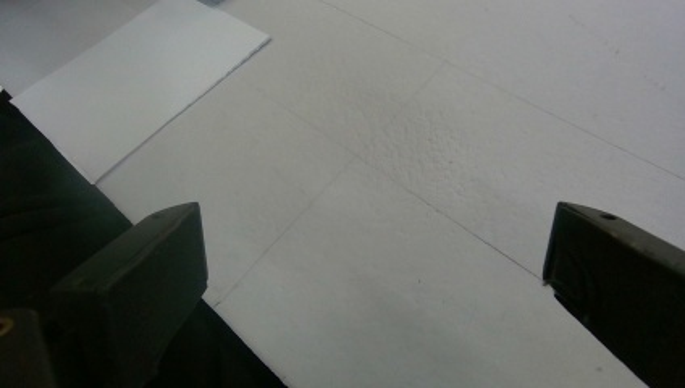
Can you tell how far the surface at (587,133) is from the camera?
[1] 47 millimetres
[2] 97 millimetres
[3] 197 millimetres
3
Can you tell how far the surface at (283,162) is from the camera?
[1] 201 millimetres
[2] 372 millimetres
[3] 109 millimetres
1
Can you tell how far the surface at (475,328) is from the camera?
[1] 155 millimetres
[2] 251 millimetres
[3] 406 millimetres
1
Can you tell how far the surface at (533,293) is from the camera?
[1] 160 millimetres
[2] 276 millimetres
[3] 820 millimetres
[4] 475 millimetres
1
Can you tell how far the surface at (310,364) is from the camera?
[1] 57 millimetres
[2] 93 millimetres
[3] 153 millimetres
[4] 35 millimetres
3
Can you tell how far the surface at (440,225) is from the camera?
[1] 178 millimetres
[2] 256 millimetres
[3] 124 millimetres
1
